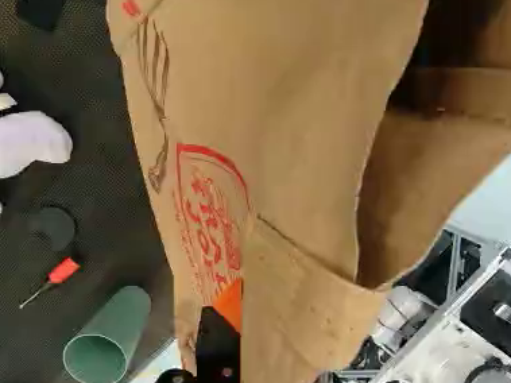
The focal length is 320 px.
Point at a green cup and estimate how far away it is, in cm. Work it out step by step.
Position in the image: (97, 356)
Edge pixels: (77, 379), (150, 302)
Size in pixels = sqrt((150 - 77)^2 + (379 - 302)^2) = 106 px
Actual size ≈ 16.1 cm
Depth = focal length * actual size / size in pixels = 320 * 16.1 / 106 = 48.6 cm
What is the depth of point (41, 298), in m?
0.603
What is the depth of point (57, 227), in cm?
55.5
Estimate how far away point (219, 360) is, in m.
0.130
